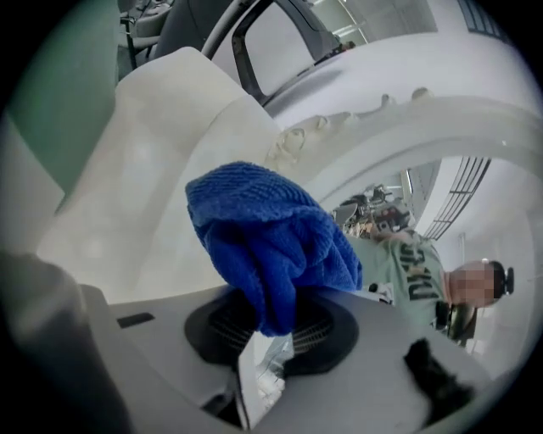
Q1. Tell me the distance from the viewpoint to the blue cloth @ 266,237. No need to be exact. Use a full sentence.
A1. From where the picture was taken, the blue cloth @ 266,237 is about 3 inches away.

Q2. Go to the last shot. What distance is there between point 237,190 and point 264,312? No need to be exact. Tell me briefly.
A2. distance from point 237,190 to point 264,312 is roughly 3 inches

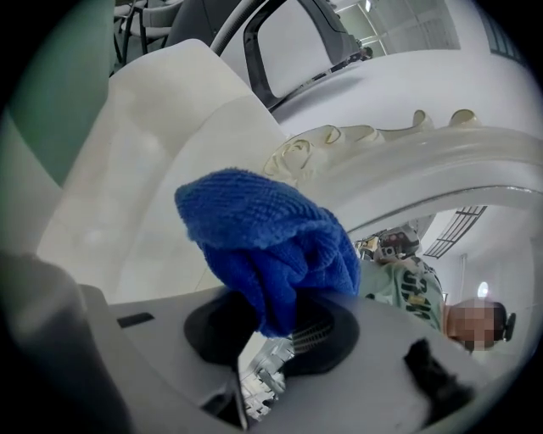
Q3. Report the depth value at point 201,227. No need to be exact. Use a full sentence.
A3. From where the picture was taken, point 201,227 is about 3 inches away.

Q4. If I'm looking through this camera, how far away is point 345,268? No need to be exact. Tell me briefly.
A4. The distance between the lens and point 345,268 is 3 inches.

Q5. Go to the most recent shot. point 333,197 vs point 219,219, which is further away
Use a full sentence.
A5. Of the two, point 333,197 and point 219,219, the farther is point 333,197.

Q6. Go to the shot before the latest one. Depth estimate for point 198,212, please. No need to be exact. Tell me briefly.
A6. The camera's distance to point 198,212 comes out to 3 inches.

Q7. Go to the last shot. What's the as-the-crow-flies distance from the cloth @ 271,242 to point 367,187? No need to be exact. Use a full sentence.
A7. In the real scene, the cloth @ 271,242 and point 367,187 are separated by 3 inches, point to point.

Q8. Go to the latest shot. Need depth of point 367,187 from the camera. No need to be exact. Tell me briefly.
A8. The photo places point 367,187 at a depth of 3 inches.

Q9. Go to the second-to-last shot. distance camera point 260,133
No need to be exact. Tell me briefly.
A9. The z-distance from the camera to point 260,133 is 11 inches.

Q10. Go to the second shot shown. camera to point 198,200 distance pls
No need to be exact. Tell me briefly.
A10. Point 198,200 has a depth from the camera of 3 inches.

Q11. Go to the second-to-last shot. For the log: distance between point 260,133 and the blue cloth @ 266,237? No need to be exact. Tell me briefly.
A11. Point 260,133 and the blue cloth @ 266,237 are 12 inches apart.

